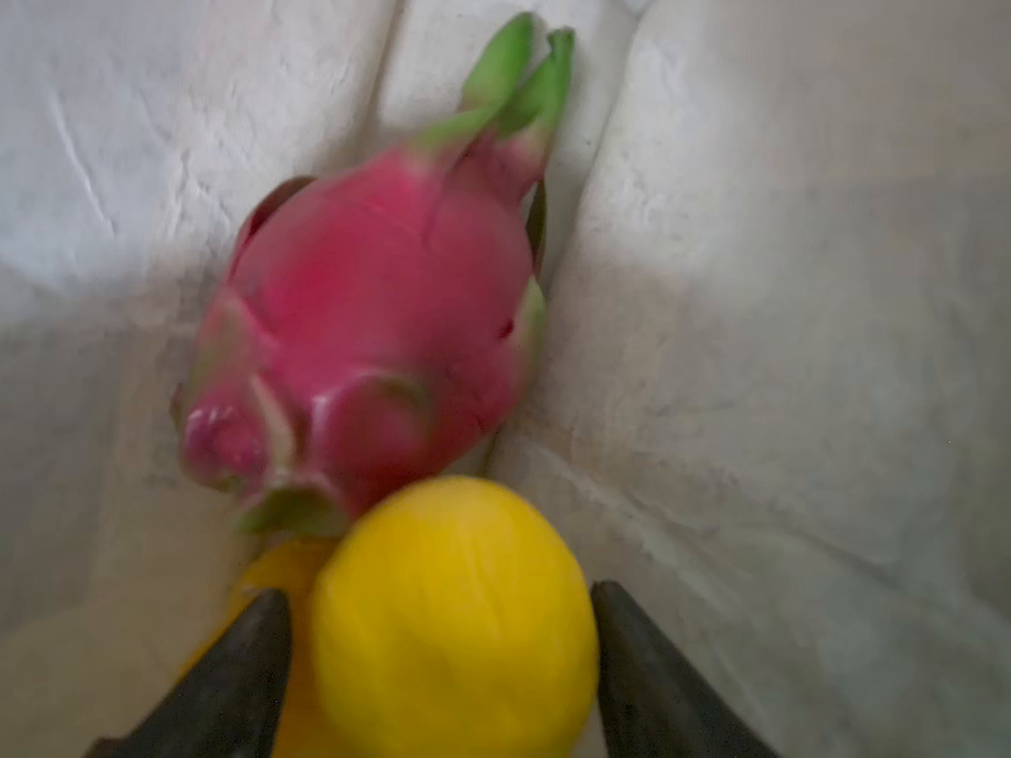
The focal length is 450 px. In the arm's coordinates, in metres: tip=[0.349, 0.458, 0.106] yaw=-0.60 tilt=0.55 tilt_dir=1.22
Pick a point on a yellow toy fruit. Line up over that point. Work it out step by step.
Yellow toy fruit: at (460, 649)
Going straight down, the gripper lands at: (436, 608)
Error right in the image ≈ 0.007 m
Error up in the image ≈ 0.004 m
Image right, in the arm's axes = (cos(yaw), sin(yaw)) = (cos(-0.60), sin(-0.60)) = (0.825, -0.565)
Image up, in the arm's axes = (-sin(yaw), cos(yaw)) = (0.565, 0.825)
Move = error right × image right + error up × image up = 0.007 × (0.825, -0.565) + 0.004 × (0.565, 0.825) = (0.008, -0.001) m
New position = tip + move = (0.349, 0.458) + (0.008, -0.001) = (0.357, 0.457) m
Distance to move = √(0.008² + (-0.001)²) = 0.008 m
Already lined up (within 0.02 m)? 0.008 < 0.02, so yes
